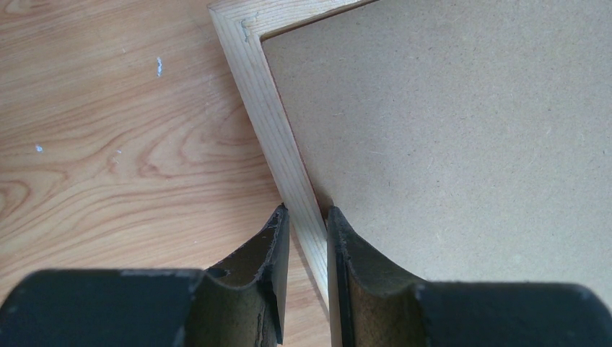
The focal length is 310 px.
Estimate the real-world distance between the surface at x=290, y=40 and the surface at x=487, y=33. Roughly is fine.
8 cm
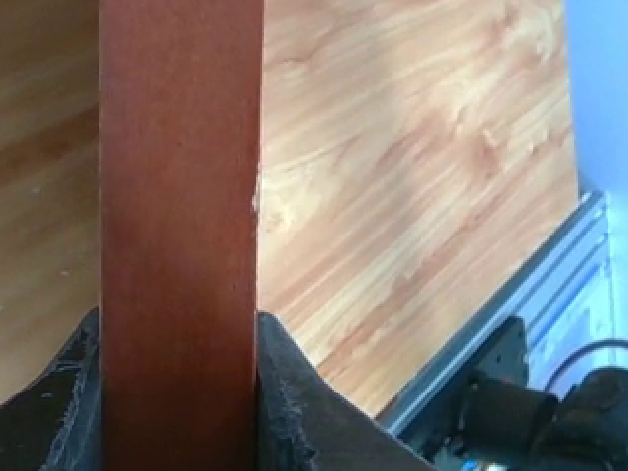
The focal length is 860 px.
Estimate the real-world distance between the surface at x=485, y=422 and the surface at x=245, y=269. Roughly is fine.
58 cm
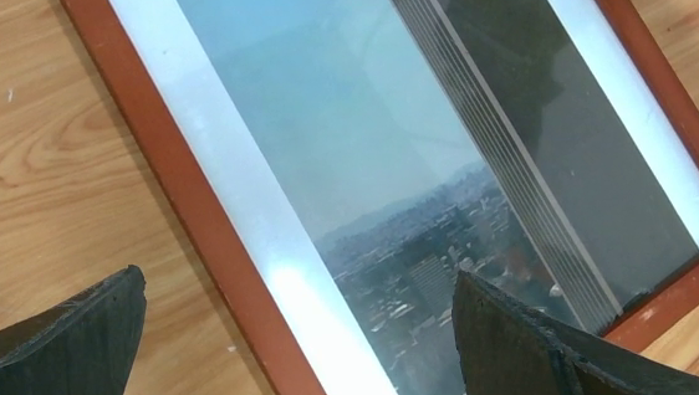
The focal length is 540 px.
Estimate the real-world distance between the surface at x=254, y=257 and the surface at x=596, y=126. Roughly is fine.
24 cm
